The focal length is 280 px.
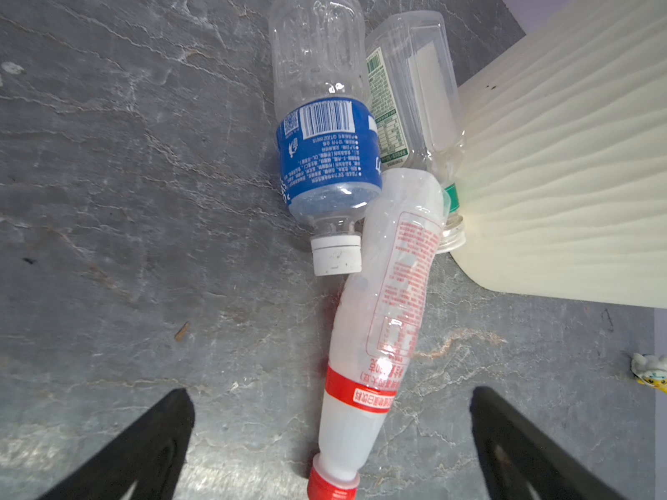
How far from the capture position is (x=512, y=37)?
39.2 centimetres

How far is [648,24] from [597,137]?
0.052 m

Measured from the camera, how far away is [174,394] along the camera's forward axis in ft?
0.289

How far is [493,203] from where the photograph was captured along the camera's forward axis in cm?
22.2

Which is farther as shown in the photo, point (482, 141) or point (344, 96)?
point (482, 141)

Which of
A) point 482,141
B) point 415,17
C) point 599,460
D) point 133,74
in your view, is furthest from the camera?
point 599,460

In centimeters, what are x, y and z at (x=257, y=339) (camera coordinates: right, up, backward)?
(-4.9, -5.4, -18.1)

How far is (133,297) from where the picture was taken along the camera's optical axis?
0.491 ft

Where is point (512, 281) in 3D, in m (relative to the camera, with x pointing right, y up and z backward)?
(0.161, -0.027, -0.259)

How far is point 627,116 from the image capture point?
0.495ft

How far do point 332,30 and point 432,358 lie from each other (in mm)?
249

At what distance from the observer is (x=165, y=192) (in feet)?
0.529

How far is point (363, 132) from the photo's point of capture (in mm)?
158

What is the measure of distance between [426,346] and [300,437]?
13.0cm

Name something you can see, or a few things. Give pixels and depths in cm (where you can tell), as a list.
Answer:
- white cap (337, 256): 16.4 cm
- red cap (333, 487)
- green-printed label (389, 115): 20.7 cm

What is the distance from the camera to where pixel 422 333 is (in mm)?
256

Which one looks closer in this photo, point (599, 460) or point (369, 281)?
point (369, 281)

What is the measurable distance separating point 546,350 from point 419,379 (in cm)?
22.1
